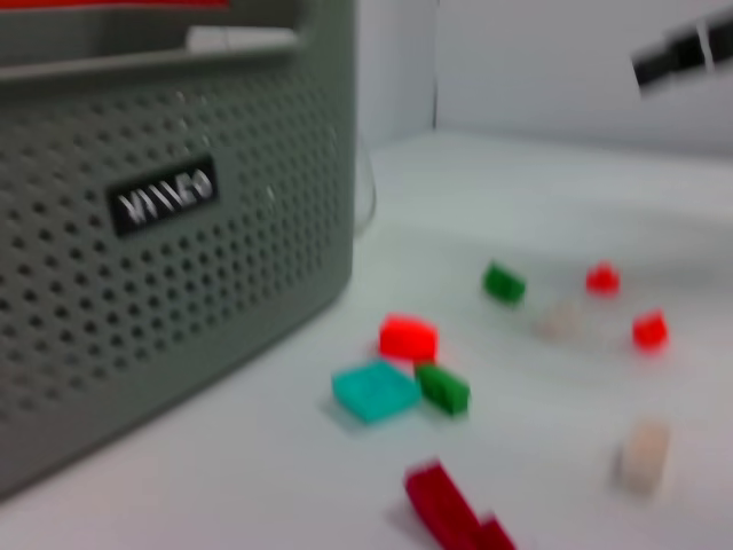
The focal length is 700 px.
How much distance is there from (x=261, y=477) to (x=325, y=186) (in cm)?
17.6

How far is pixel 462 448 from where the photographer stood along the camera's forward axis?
313mm

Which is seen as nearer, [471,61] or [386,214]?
[386,214]

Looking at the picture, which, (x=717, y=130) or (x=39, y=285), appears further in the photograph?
(x=717, y=130)

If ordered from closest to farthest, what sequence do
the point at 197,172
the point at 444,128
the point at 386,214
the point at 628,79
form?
the point at 197,172
the point at 386,214
the point at 628,79
the point at 444,128

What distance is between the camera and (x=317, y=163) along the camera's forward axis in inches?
15.28

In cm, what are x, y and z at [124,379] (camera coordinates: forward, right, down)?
(30.2, -10.1, 4.3)

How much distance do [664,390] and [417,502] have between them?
16.4 centimetres

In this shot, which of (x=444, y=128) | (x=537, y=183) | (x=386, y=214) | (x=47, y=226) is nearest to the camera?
(x=47, y=226)

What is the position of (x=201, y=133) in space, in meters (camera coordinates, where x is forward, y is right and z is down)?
(0.308, -0.069, -0.064)

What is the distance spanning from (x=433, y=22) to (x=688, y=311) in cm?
62.5

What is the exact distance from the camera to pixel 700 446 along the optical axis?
0.317 meters

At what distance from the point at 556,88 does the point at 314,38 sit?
61.7cm

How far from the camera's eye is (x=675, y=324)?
427 millimetres

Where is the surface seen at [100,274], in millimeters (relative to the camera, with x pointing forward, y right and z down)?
(281, -103, -2)

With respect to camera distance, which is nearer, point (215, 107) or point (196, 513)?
point (196, 513)

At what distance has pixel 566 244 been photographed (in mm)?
557

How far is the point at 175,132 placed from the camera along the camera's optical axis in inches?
11.66

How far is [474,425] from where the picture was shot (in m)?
0.330

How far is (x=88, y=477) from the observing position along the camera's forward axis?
293 millimetres

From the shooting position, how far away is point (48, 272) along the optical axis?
263 mm

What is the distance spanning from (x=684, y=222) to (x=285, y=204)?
396 millimetres

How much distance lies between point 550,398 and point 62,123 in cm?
25.4
